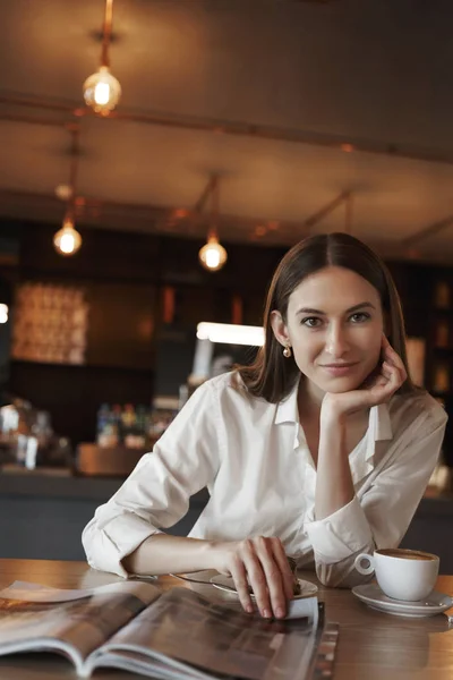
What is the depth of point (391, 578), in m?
1.179
